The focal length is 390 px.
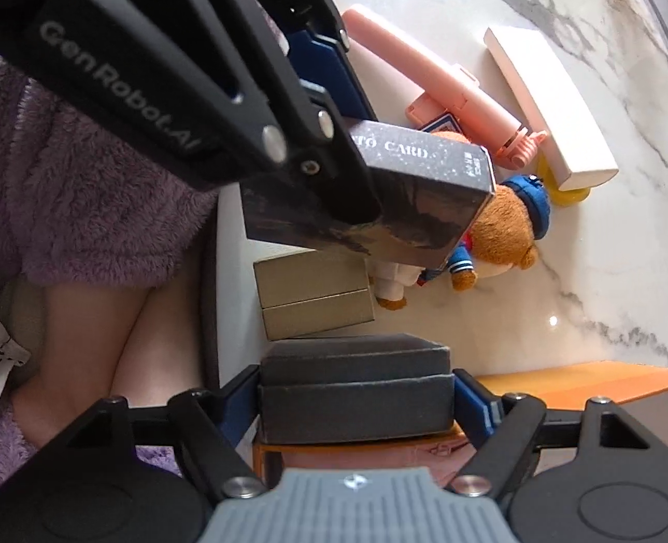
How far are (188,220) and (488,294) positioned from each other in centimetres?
23.1

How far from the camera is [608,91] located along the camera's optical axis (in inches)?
12.78

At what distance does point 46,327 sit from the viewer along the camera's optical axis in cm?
26.8

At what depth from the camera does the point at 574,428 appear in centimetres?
7.6

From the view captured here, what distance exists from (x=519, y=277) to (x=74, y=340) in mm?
377

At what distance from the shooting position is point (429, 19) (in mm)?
304

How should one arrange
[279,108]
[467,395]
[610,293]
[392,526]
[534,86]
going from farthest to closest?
[610,293], [534,86], [467,395], [279,108], [392,526]

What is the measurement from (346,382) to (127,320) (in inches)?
10.03

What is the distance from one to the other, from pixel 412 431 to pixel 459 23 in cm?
36.4

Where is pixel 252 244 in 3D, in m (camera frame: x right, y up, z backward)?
(-0.058, 0.020, -0.272)

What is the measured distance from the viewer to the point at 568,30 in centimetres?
32.8

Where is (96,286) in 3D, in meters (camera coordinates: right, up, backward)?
(-0.193, -0.011, -0.273)

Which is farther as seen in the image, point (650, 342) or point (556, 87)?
point (650, 342)

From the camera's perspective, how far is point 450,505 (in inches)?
1.92

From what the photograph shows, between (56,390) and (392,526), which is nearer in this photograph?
(392,526)

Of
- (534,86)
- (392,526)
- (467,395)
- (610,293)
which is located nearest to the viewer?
(392,526)

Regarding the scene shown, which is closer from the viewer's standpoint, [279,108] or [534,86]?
[279,108]

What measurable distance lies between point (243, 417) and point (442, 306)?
0.20 metres

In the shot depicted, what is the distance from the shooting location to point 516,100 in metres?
0.30

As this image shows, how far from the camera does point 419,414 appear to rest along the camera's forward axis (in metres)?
0.12

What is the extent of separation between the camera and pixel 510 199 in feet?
0.76

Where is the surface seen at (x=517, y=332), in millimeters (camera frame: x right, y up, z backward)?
(146, -48, -285)
